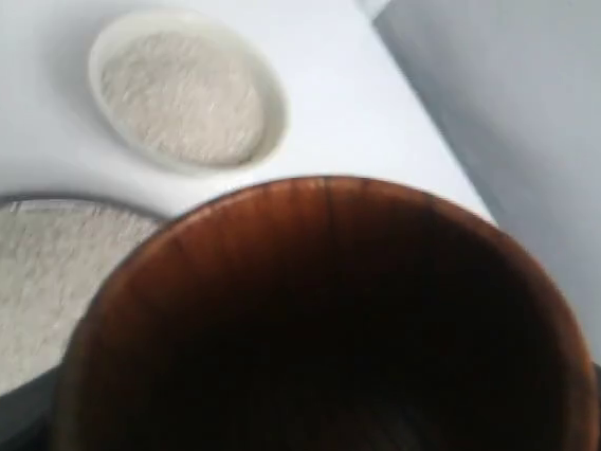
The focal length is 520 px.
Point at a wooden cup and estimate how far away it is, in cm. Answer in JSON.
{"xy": [331, 242], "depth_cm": 10.0}
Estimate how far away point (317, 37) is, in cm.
47.3
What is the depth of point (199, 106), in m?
0.335
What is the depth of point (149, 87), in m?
0.322
